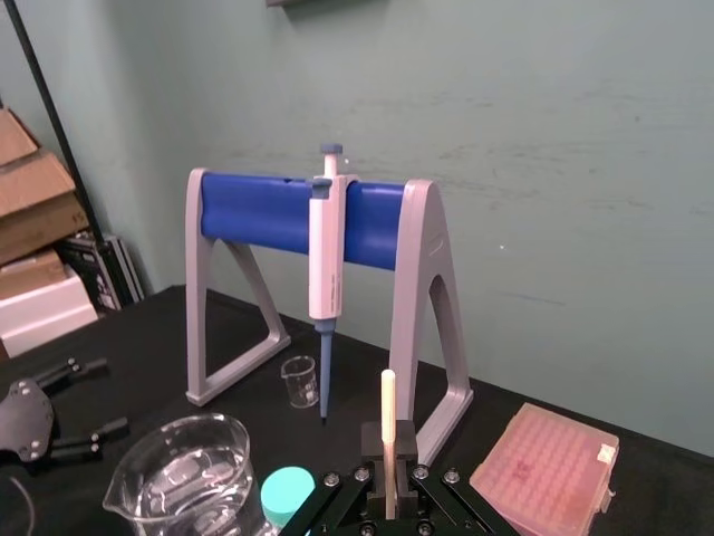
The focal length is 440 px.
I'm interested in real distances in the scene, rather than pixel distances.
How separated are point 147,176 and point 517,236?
3.841 feet

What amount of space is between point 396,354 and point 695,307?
506 millimetres

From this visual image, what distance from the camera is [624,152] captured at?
58.9cm

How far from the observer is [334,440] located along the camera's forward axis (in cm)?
47.1

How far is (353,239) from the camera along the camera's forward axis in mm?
378

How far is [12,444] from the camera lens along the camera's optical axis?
35.3cm

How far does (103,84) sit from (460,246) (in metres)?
1.219

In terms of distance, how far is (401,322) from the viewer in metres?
0.357

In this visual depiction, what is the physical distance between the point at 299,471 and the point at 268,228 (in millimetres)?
236

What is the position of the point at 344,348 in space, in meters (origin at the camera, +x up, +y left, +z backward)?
(-0.106, 0.025, -0.630)

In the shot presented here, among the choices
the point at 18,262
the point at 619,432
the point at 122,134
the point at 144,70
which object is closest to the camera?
the point at 619,432

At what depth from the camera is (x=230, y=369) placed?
58.2cm

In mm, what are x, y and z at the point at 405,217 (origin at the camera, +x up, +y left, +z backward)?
(45, -34, -339)

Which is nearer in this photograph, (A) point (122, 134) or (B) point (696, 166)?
(B) point (696, 166)

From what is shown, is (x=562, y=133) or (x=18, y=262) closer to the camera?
(x=562, y=133)

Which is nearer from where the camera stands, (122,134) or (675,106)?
(675,106)

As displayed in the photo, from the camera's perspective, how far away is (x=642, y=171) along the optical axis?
23.05 inches

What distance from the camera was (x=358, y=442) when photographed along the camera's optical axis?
1.525ft

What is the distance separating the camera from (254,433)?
49.2 cm

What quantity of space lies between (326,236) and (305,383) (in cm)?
22.0

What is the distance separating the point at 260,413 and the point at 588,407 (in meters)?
0.586

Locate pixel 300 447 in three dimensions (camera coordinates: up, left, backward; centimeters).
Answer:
(-18.4, 6.5, -46.8)

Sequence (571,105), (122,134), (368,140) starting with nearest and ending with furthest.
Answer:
(571,105) < (368,140) < (122,134)
